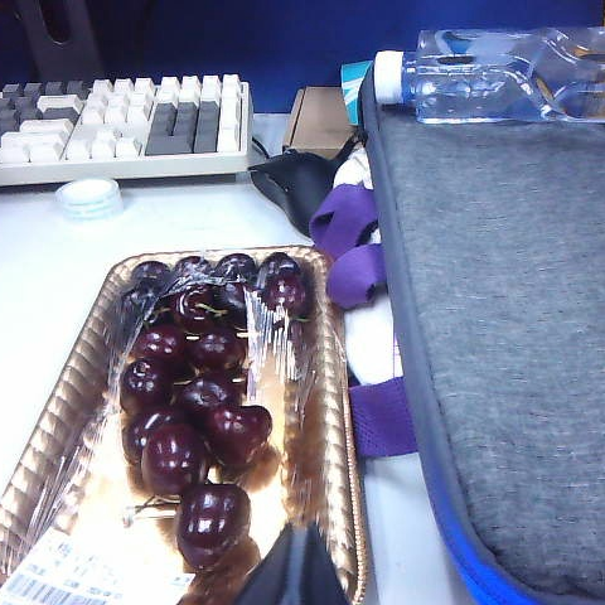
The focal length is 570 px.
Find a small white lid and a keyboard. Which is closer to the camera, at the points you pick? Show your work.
Small white lid: pixel (388, 59), depth ~ 39.7 cm
Keyboard: pixel (33, 132), depth ~ 48.7 cm
Comparison: 39.7 < 48.7
Closer to the camera: small white lid
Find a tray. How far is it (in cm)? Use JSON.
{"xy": [313, 484], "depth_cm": 23.3}
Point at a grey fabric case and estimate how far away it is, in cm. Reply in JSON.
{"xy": [570, 308], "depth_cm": 23.3}
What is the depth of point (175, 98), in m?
0.538
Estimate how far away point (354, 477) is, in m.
0.226
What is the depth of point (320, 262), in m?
0.345
